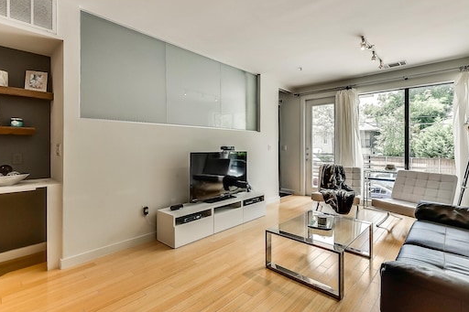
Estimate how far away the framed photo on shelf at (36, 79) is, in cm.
252.3
